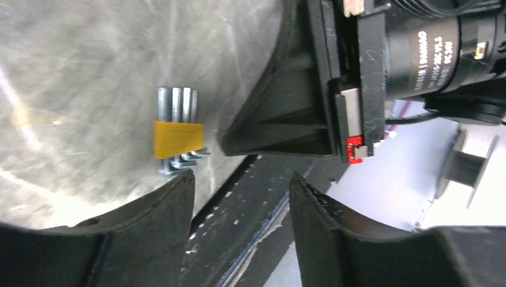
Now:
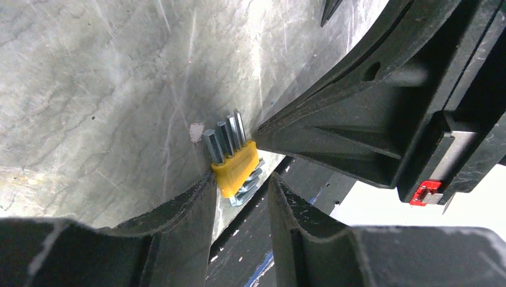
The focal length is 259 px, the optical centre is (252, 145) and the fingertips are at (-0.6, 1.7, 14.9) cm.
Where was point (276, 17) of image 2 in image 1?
[245, 4]
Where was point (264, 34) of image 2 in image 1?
[236, 18]
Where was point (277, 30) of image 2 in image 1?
[247, 14]
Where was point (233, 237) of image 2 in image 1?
[226, 198]
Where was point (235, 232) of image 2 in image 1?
[228, 193]
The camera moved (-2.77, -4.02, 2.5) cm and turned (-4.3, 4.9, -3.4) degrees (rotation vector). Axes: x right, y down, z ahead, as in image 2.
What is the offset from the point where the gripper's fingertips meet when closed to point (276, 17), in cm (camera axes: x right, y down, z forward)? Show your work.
Match in image 1: (245, 4)
Lens distortion: small
With the camera's turn undone = (245, 4) rotated by (4.3, -4.9, 3.4) degrees = (231, -24)
Shift in x = 231 - 276 = -45 px
Pixels from centre = 231 - 252 = -21 px
Depth = (focal length · move right - pixels from centre · move ahead) / shift = (259 · (-2.77) - (-21) · 2.5) / (-45) = (-717.43 - (-52.5)) / (-45) = -664.93 / (-45) = 14.8 cm
Right of the camera = (x - centre x) · depth / focal length = (276 - 252) · 14.8 / 259 = 1.4 cm
Down from the camera = (y - centre y) · depth / focal length = (17 - 145) · 14.8 / 259 = -7.3 cm
From the fingertips = (right, down, depth) - fingertips = (1.4, -7.3, 14.8) - (-0.6, 1.7, 14.9) = (2.0, -9.0, -0.1) cm
Between the fingers? no
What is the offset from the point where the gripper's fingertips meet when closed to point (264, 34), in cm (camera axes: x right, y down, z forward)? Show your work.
Match in image 1: (236, 18)
Lens distortion: small
With the camera's turn undone = (236, 18) rotated by (4.3, -4.9, 3.4) degrees = (221, -10)
Shift in y = -10 - 34 = -44 px
Pixels from centre = -10 - 145 = -155 px
Depth = (focal length · move down - pixels from centre · move ahead) / shift = (259 · (-4.02) - (-155) · 2.5) / (-44) = (-1041.18 - (-387.5)) / (-44) = -653.68 / (-44) = 14.9 cm
Right of the camera = (x - centre x) · depth / focal length = (264 - 252) · 14.9 / 259 = 0.7 cm
Down from the camera = (y - centre y) · depth / focal length = (34 - 145) · 14.9 / 259 = -6.4 cm
From the fingertips = (right, down, depth) - fingertips = (0.7, -6.4, 14.9) - (-0.6, 1.7, 14.9) = (1.3, -8.1, 0.0) cm
Between the fingers? no
